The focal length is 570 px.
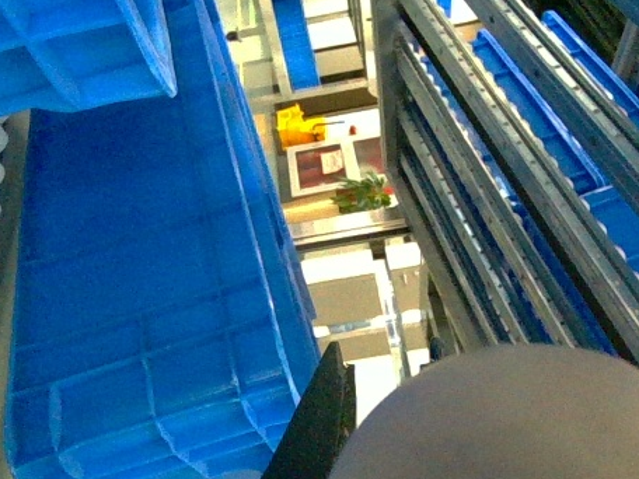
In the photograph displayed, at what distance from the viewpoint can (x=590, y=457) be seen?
6.7cm

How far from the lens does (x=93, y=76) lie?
0.551ft

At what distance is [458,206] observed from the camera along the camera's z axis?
1.14m

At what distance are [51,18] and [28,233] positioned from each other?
292mm

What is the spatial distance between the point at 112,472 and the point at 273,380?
11.6 cm

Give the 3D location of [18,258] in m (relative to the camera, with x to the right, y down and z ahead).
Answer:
(-0.204, 0.013, 0.385)

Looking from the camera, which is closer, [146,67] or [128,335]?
[146,67]

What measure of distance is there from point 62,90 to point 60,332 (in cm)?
22.2

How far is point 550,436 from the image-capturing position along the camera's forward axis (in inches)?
2.76

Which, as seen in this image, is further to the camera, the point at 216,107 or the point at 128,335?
the point at 216,107

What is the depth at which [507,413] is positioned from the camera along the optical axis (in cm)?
7.4

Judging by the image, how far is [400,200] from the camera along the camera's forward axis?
1.43 m

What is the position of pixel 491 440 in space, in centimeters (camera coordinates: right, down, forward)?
(2.2, 2.6, 7.2)

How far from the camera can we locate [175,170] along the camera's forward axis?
16.46 inches

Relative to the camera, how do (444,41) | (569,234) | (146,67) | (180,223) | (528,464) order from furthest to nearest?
(444,41)
(569,234)
(180,223)
(146,67)
(528,464)

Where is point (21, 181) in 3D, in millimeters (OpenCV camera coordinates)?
(-235, -46, 445)

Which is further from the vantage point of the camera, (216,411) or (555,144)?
(555,144)

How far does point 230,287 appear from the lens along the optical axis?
0.35 metres

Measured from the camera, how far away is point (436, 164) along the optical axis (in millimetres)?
1197

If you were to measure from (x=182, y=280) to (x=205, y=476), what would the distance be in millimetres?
138

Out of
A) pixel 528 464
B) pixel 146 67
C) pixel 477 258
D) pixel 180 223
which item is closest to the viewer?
pixel 528 464

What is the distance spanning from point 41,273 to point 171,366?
0.12 metres

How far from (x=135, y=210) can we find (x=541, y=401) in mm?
363
